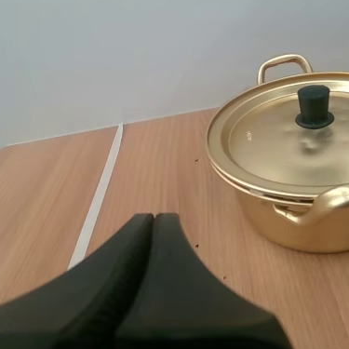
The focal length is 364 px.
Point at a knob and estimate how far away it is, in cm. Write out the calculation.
Location: (314, 106)
Edges: (314, 84), (314, 128)
Apparent size = 128 - 84 = 44 px
True size ~ 3.2 cm
Distance = focal length * true size / apparent size = 364 * 3.2 / 44 = 26.5 cm
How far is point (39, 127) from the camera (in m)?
0.51
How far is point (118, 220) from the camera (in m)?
0.34
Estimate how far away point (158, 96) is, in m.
0.49
